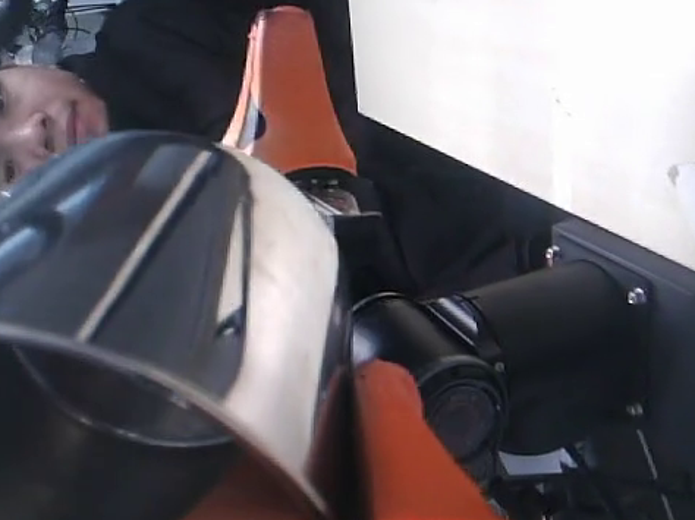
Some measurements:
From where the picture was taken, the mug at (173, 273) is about 0.088 m away.
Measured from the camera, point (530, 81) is 0.482 m away.
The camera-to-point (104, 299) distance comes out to 0.080 m.
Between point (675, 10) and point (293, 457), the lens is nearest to point (293, 457).
